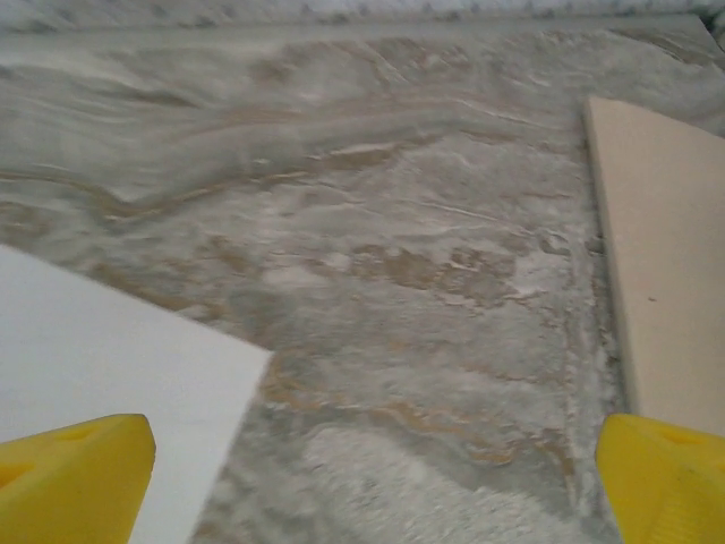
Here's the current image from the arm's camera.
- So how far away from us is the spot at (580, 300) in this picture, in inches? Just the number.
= 13
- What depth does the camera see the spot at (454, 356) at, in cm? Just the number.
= 28
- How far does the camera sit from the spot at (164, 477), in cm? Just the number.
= 22
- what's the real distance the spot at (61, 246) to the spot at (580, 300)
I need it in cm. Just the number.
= 34
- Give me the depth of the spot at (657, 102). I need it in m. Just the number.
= 0.43
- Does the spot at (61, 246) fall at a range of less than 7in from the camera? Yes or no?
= No.
